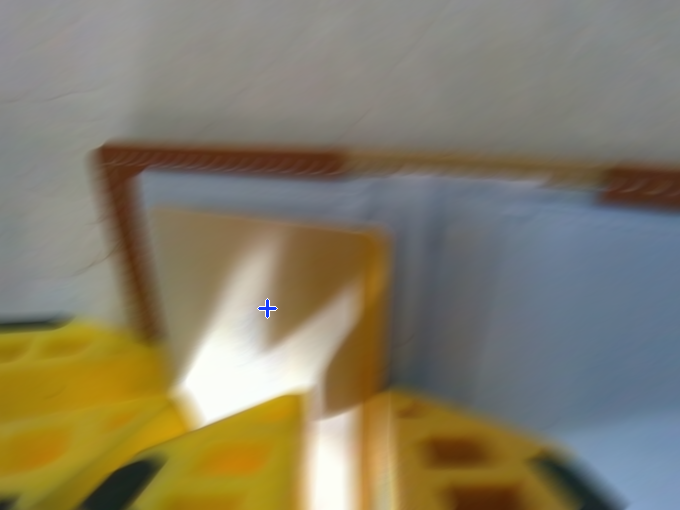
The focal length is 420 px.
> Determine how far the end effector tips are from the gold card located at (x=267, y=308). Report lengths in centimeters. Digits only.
2.9
